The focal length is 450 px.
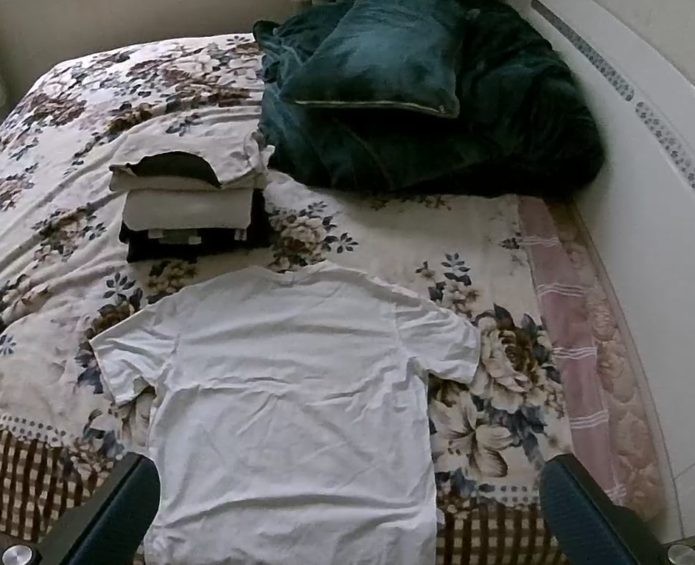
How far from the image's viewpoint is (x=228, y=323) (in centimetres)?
84.3

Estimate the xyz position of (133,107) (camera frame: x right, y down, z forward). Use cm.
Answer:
(-70.9, -59.8, 131.3)

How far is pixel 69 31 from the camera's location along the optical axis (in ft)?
5.50

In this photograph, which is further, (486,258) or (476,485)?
(486,258)

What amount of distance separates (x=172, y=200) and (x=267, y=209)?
0.25 meters

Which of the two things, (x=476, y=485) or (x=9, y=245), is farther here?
(x=9, y=245)

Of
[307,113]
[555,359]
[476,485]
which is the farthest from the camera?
[307,113]

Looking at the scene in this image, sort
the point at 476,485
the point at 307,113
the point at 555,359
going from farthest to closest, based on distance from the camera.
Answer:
the point at 307,113 → the point at 555,359 → the point at 476,485

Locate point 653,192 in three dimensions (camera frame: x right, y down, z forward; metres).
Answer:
(0.719, -0.230, 0.878)

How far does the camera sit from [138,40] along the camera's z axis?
1814mm

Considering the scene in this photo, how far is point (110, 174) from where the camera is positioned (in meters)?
1.11

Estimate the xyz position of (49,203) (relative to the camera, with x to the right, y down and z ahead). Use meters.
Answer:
(-0.816, -0.233, 1.035)

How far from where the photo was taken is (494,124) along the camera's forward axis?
1026mm

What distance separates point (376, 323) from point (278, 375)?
0.708ft

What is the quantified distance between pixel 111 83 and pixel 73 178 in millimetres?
575

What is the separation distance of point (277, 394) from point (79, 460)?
0.39 m

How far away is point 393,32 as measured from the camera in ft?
3.61

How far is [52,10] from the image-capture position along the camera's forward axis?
156.5cm

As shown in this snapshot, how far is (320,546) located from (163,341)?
0.48 metres

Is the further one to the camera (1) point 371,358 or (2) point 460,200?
(2) point 460,200

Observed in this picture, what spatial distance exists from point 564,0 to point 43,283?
1788mm

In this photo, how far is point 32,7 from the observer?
151.0cm

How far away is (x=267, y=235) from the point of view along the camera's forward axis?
992 millimetres
